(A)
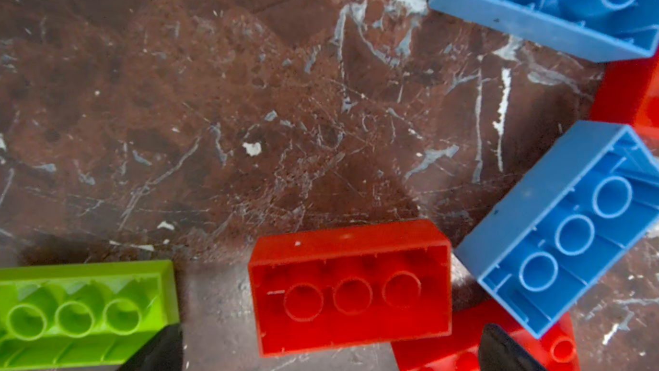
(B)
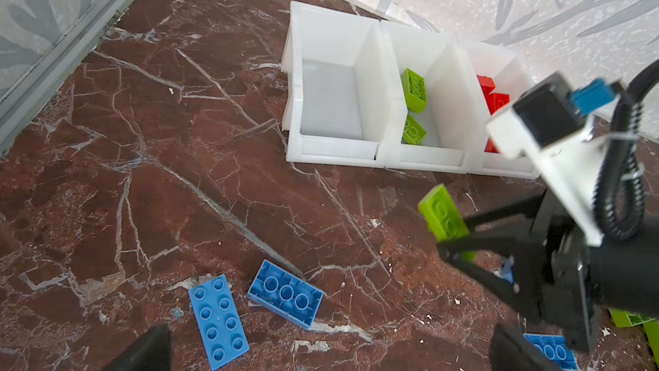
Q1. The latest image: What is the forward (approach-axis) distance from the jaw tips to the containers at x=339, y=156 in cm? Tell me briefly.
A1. That'd be 27.0cm.

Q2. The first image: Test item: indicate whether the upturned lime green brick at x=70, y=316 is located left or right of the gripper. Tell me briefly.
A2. That's left.

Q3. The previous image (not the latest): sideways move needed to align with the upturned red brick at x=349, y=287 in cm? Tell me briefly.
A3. About 0.8cm to the right.

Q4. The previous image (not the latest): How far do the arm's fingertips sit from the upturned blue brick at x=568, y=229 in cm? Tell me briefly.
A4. Close to 8.9cm.

